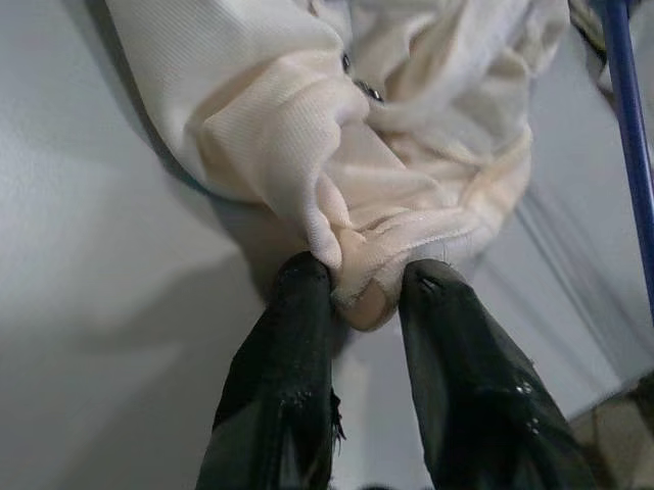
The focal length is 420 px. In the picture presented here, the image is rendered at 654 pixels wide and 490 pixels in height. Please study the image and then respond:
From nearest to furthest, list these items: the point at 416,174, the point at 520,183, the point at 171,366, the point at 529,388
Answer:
the point at 529,388
the point at 171,366
the point at 416,174
the point at 520,183

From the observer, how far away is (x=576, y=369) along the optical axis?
0.542 feet

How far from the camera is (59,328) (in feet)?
0.252

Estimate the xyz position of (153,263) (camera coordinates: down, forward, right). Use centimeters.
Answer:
(0.4, 8.9, -3.8)

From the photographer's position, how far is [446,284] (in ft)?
0.257

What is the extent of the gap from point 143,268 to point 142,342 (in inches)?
0.61

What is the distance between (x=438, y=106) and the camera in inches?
5.08

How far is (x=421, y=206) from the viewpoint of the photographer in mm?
122

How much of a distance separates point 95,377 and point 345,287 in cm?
5.2

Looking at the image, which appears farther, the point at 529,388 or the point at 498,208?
the point at 498,208

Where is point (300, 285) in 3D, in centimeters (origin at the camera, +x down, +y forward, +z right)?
(0.7, 7.9, -0.6)

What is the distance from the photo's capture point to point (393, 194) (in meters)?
0.122

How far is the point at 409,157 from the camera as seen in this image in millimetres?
127

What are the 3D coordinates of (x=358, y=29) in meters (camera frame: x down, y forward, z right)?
(-0.070, 0.132, 0.009)

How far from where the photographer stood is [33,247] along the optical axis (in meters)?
0.078

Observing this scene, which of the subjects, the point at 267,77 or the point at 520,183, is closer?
the point at 267,77

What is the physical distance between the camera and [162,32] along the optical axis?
0.278ft

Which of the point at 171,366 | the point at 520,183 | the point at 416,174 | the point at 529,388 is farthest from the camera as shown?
the point at 520,183

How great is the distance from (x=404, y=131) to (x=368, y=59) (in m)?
0.026

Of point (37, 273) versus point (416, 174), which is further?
point (416, 174)

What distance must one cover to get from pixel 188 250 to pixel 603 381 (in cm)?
17.6

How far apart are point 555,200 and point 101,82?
201 mm

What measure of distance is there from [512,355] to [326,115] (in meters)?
0.060
